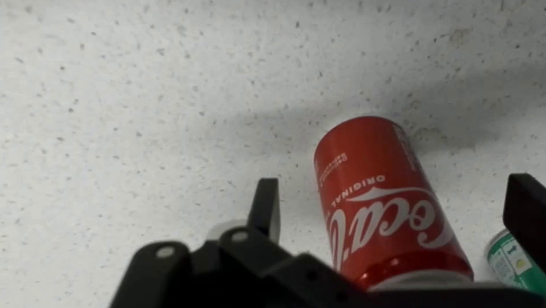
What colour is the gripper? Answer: The gripper is black.
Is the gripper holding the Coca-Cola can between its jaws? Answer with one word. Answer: No
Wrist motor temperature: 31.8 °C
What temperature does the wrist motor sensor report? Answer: 31.8 °C
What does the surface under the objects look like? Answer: A pale, speckled surface
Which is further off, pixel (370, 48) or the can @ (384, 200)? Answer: pixel (370, 48)
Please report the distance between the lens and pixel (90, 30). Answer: around 19.3 cm
